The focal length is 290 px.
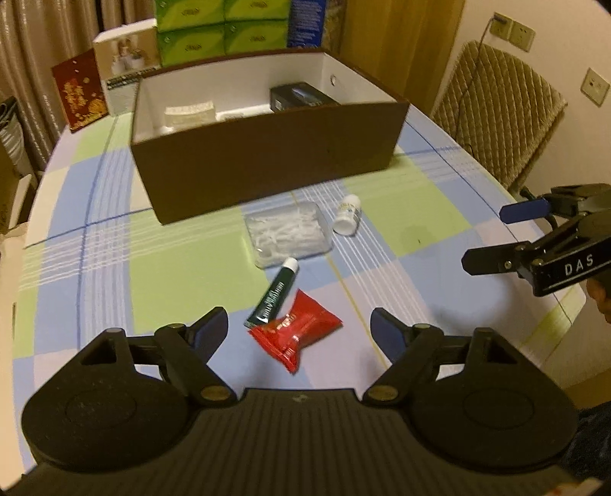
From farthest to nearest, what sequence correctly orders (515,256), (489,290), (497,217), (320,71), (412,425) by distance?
(320,71), (497,217), (489,290), (515,256), (412,425)

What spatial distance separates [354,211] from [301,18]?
48.8cm

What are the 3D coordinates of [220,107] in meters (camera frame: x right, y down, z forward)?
(-0.155, -0.262, 0.489)

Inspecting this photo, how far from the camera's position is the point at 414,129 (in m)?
0.535

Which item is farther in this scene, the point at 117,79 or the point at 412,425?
the point at 117,79

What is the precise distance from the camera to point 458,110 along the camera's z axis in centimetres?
86.7

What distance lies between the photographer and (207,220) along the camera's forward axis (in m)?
0.344

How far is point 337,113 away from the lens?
12.23 inches

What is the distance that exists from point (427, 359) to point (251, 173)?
303 mm

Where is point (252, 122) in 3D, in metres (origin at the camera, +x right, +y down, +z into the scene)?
(-0.051, -0.126, 0.277)

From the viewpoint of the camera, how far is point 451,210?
1.273 ft

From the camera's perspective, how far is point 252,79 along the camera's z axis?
46.9cm

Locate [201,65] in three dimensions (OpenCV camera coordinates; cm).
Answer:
(-17.2, -31.0, 40.7)

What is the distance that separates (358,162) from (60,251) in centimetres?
44.6

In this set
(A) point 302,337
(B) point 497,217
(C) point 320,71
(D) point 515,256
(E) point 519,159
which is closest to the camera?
(D) point 515,256

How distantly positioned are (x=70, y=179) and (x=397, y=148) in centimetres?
59.7

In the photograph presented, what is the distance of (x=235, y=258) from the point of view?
0.314 meters

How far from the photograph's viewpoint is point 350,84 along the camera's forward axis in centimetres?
44.7

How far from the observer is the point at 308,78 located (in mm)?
512

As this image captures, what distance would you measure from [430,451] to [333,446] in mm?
20

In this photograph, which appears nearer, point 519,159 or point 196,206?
point 196,206

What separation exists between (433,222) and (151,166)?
1.189 ft

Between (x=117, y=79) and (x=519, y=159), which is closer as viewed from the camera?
(x=117, y=79)
